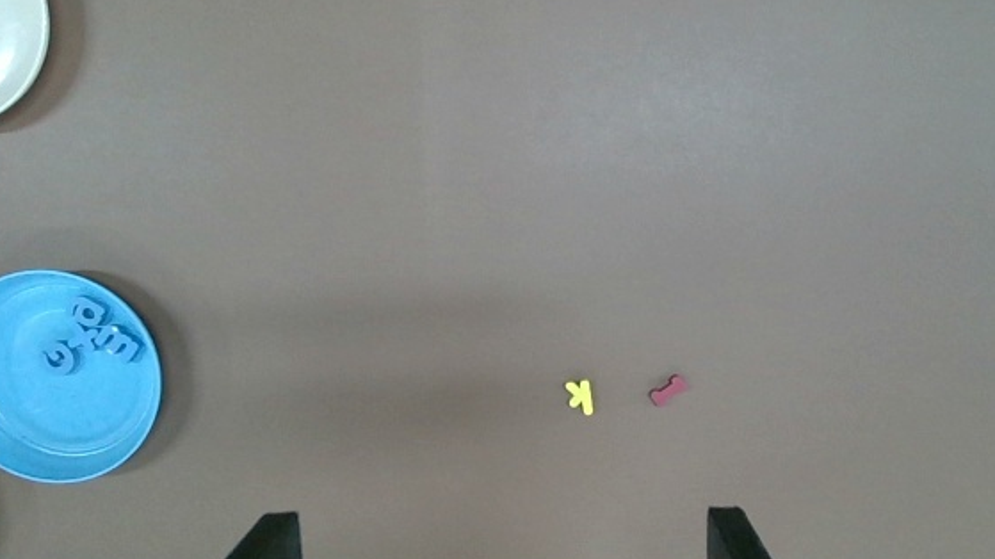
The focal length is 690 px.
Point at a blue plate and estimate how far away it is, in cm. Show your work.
Location: (48, 419)
Edge pixels: (70, 273), (70, 481)
Apparent span = 481 - 273 = 208 px
Physical span ≈ 19.6 cm
Distance = focal length * physical span / apparent span = 690 * 19.6 / 208 = 65.0 cm
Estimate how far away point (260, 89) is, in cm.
61.2
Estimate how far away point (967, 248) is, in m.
0.63
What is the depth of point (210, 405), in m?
0.65
